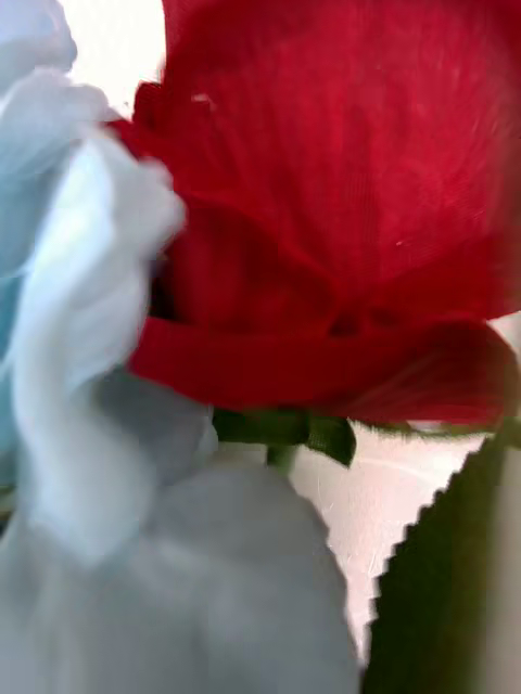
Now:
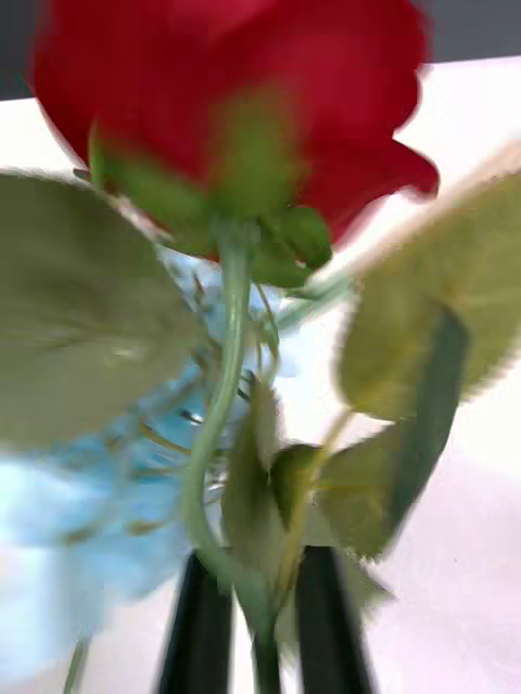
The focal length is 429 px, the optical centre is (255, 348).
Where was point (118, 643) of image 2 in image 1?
out of view
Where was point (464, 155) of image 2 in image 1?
out of view
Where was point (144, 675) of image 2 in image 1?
out of view
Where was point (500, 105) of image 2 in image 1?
out of view
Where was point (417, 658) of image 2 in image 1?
out of view
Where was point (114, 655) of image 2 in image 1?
out of view
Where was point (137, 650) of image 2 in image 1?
out of view
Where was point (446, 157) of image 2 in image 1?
out of view
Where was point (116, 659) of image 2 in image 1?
out of view
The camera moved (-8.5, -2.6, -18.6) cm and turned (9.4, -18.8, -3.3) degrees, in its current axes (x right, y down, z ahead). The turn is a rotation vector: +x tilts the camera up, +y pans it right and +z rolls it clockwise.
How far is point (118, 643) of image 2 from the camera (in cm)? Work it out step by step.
In image 1: out of view, so can't triangulate
Estimated depth ≈ 30.0 cm
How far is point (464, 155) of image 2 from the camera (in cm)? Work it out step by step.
In image 1: out of view, so can't triangulate
Estimated depth ≈ 32.0 cm
